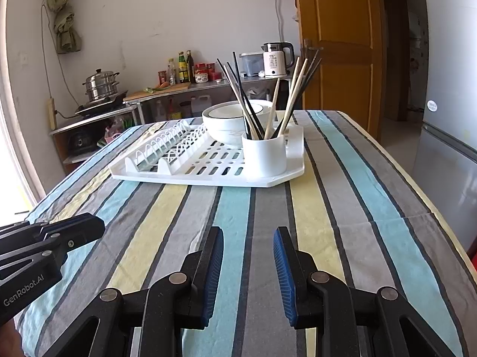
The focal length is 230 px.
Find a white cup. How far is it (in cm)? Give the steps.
Position in the image: (265, 160)
Edge pixels: (244, 156), (286, 153)
Span in the image = √((286 - 244)² + (156 - 153)²) = 42 px
Physical span ≈ 6.4 cm
Distance from the camera = focal length × physical span / span in the image = 230 × 6.4 / 42 = 35.0 cm
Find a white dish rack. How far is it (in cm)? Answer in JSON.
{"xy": [186, 159], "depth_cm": 44.5}
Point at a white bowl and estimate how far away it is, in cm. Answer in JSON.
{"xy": [224, 120], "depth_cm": 41.2}
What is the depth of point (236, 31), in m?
1.575
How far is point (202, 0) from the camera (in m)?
1.404
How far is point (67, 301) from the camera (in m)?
0.173
